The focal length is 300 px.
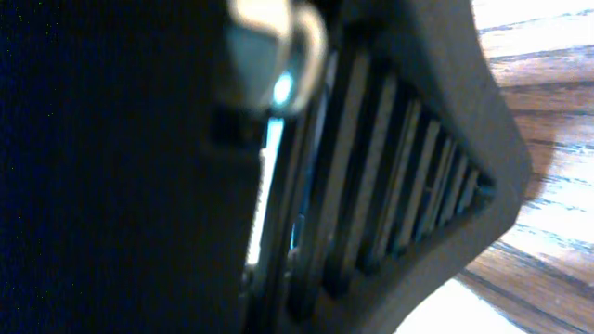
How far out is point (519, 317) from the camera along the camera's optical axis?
0.075m

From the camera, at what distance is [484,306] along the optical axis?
0.266 ft

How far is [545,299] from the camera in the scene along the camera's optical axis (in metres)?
0.071

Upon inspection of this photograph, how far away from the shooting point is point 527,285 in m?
0.073

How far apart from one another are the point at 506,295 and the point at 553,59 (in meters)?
0.058

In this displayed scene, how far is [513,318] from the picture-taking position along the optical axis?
76 mm

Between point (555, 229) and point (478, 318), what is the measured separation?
0.033 meters

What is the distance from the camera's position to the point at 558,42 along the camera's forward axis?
63 millimetres

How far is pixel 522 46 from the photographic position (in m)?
0.068

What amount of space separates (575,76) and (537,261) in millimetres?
42

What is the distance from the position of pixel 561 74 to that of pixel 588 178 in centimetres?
2.2

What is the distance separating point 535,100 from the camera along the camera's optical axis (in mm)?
67

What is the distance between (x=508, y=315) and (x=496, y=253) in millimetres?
16

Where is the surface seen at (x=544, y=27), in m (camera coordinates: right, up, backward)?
(0.054, 0.030, -0.065)

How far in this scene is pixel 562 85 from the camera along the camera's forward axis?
0.208 ft

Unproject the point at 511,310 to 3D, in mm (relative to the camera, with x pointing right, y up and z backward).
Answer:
(56, -37, -76)

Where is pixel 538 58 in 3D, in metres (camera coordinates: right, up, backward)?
(0.054, 0.024, -0.066)
